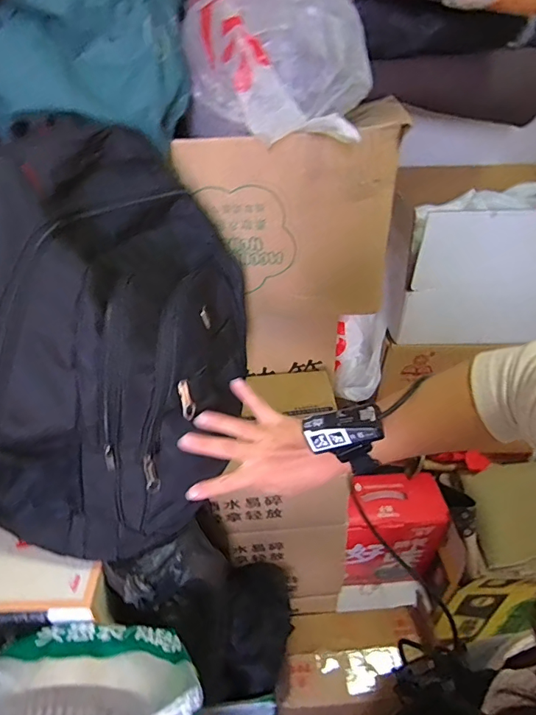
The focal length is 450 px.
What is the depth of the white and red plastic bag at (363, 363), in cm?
96.7
